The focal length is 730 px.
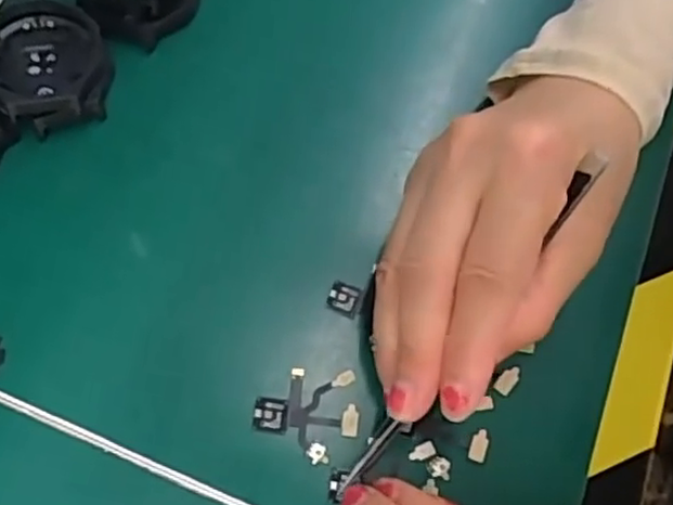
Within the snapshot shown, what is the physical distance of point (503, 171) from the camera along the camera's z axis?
0.211 meters

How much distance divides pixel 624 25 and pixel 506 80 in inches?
1.76

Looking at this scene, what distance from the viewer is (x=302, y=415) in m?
0.251

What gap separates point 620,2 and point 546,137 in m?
0.092

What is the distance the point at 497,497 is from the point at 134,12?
0.746 ft

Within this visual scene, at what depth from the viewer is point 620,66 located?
25.8 centimetres

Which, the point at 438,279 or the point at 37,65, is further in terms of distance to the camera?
the point at 37,65

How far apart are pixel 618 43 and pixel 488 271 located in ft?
0.354

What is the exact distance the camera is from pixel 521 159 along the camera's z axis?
0.210m

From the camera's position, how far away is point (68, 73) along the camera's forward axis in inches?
11.09

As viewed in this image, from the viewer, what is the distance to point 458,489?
0.798ft

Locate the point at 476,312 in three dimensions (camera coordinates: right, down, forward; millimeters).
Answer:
(40, 17, 212)

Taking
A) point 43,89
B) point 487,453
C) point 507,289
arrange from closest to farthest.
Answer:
point 507,289 < point 487,453 < point 43,89

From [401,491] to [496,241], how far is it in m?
0.086

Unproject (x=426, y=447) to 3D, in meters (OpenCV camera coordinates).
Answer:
(0.030, 0.065, 0.246)

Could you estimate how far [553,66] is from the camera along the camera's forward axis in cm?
26.8

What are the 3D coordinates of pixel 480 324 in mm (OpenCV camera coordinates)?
(41, 21, 213)

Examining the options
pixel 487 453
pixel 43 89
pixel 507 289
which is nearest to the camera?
pixel 507 289

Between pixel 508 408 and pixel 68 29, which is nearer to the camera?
pixel 508 408

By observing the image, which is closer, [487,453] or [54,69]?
[487,453]

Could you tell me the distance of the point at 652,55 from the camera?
263 mm

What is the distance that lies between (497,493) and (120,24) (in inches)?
9.00

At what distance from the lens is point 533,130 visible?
8.35 inches
